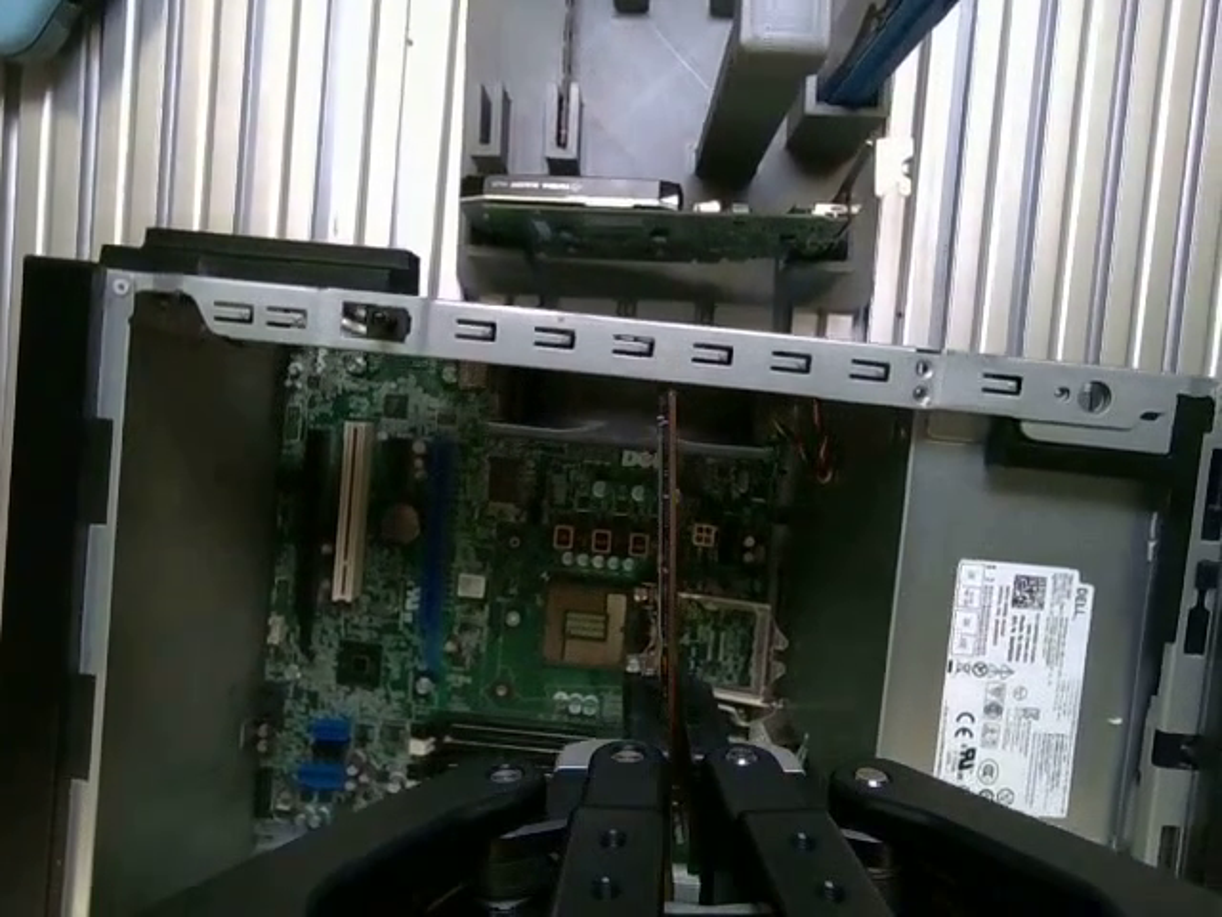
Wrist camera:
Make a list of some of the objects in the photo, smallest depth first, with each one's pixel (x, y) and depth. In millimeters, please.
blue plastic part: [900, 25]; 274 mm
green circuit board: [818, 234]; 310 mm
gray plastic holder: [821, 136]; 347 mm
gray plastic holder: [489, 121]; 355 mm
blue plastic part: [442, 453]; 369 mm
blue plastic part: [337, 730]; 370 mm
green circuit board: [508, 575]; 372 mm
blue plastic part: [323, 776]; 375 mm

